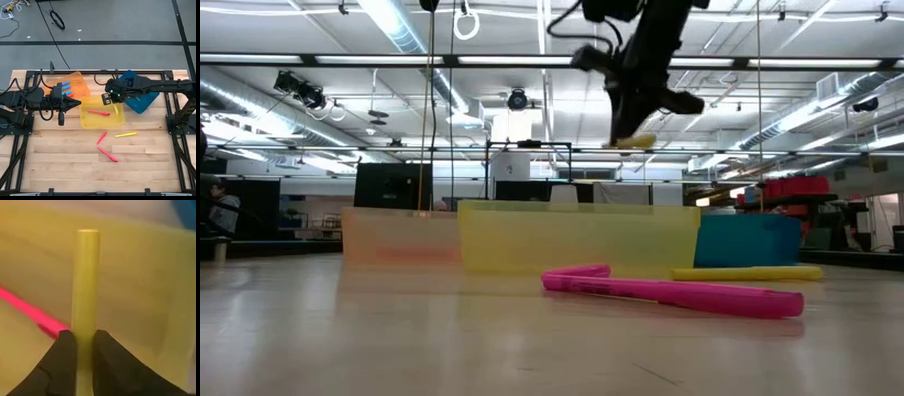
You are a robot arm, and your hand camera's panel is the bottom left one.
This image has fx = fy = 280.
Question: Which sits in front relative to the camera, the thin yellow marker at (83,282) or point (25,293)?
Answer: the thin yellow marker at (83,282)

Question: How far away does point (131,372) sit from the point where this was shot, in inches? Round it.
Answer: 3in

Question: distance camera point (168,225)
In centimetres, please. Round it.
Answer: 26cm

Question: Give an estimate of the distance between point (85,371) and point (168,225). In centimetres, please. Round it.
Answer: 20cm

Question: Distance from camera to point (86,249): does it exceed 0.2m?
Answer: no

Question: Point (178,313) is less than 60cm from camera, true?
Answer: yes

